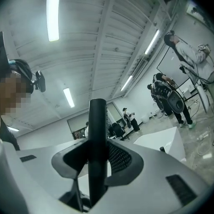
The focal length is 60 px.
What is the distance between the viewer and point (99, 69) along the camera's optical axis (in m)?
2.032

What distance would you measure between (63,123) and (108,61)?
3717mm

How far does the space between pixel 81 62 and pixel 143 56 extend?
3.011 meters

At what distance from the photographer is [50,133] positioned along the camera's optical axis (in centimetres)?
245.7

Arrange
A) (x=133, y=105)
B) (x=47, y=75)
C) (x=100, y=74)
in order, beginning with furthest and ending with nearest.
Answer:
1. (x=133, y=105)
2. (x=100, y=74)
3. (x=47, y=75)

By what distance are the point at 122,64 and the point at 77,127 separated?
12.659 feet

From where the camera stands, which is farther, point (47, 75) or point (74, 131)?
point (74, 131)

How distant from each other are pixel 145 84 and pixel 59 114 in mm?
5199

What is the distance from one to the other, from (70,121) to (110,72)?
3.289 meters

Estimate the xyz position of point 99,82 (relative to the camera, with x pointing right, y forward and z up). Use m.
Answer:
(-0.326, 2.657, 1.059)

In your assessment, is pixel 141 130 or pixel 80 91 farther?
pixel 141 130

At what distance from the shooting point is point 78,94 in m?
2.501

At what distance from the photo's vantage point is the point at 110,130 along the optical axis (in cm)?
375.8

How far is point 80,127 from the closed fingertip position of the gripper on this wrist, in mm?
3661

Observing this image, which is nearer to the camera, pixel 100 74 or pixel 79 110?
pixel 100 74

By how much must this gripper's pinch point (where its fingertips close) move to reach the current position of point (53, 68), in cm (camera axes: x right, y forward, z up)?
(-128.9, 98.0, 103.7)

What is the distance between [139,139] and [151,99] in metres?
3.427

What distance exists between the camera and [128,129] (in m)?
3.919

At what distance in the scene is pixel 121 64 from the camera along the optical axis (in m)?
2.375

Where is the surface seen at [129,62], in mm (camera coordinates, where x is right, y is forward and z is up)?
(1034, 2400, 1912)

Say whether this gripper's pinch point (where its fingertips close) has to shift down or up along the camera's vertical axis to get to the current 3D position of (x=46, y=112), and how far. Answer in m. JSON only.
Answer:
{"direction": "down", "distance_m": 0.172}

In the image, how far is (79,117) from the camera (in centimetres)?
351.3

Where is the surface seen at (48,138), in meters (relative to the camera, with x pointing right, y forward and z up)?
(-3.066, 2.293, -1.676)

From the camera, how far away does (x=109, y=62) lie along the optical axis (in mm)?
2002

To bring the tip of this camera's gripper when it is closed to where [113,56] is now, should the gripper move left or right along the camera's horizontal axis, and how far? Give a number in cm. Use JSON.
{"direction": "right", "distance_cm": 28.3}

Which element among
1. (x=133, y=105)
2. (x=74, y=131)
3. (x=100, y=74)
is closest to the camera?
(x=100, y=74)

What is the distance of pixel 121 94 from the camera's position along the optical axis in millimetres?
5024
